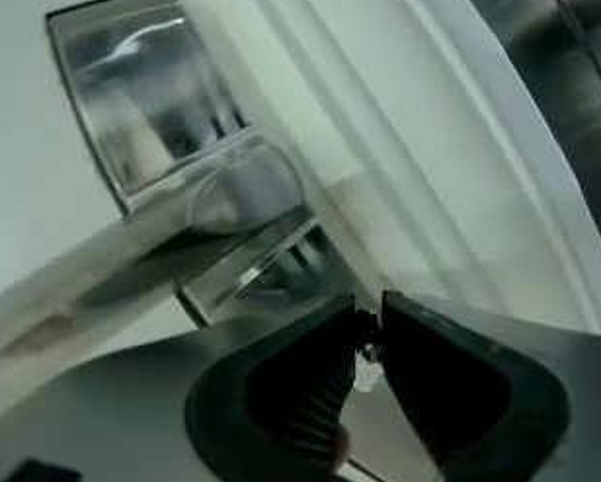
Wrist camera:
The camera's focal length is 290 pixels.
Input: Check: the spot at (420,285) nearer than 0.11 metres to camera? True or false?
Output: false
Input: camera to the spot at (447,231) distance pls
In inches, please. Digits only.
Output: 5.6
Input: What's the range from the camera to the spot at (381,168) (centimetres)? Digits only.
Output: 13.8
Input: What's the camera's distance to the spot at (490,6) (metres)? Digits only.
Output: 0.218
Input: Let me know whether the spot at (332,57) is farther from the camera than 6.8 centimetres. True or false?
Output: true
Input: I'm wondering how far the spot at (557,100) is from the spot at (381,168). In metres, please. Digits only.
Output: 0.292
